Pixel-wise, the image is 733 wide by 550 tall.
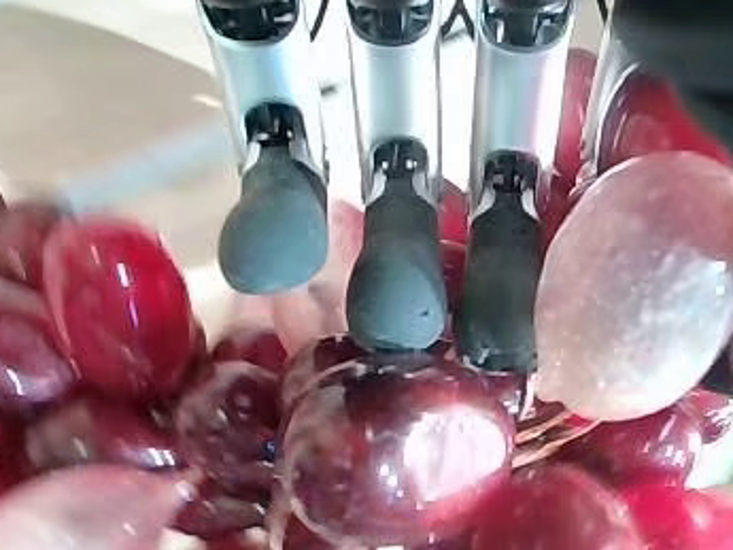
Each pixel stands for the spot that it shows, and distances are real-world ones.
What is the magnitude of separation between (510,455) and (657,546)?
1.12 inches

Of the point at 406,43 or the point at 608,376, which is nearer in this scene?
the point at 608,376

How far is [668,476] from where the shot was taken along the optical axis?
9.7 centimetres

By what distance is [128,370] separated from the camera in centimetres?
11.3

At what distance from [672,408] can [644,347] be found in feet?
0.080

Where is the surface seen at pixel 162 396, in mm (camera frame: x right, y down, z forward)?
(-33, 21, 116)

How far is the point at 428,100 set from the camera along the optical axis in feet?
0.464

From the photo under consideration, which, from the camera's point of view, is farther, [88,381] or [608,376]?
[88,381]

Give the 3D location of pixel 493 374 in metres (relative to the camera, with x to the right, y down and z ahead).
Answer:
(0.018, 0.014, 0.092)

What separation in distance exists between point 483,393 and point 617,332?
2.1cm

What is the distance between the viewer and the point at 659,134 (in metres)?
0.097

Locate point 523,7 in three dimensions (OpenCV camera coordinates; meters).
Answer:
(0.026, -0.043, 0.109)

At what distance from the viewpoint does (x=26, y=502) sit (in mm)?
104

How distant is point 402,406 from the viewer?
3.28 inches

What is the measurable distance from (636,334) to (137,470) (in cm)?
8.2

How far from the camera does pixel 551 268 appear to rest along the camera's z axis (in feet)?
0.282

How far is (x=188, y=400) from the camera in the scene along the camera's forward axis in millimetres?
113

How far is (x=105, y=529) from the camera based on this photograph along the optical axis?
0.105m

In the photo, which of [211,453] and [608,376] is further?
[211,453]

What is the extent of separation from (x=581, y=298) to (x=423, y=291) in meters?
0.023
